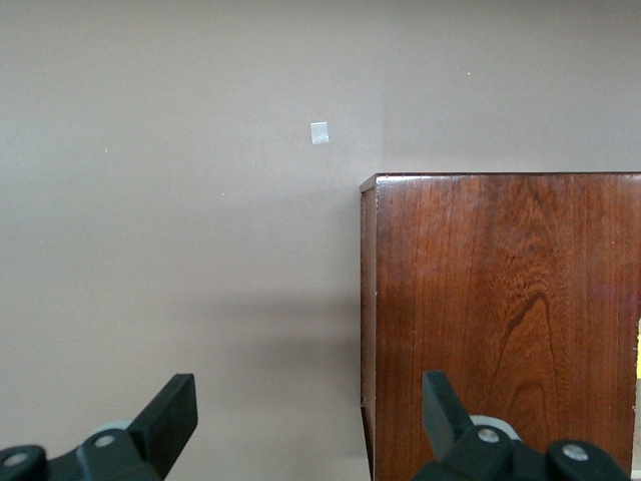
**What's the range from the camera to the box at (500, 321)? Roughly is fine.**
Approximately 37 cm.

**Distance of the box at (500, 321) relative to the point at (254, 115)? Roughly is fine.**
Approximately 42 cm.

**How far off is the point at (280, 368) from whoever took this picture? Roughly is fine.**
Approximately 60 cm.

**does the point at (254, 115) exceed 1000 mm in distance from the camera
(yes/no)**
No.

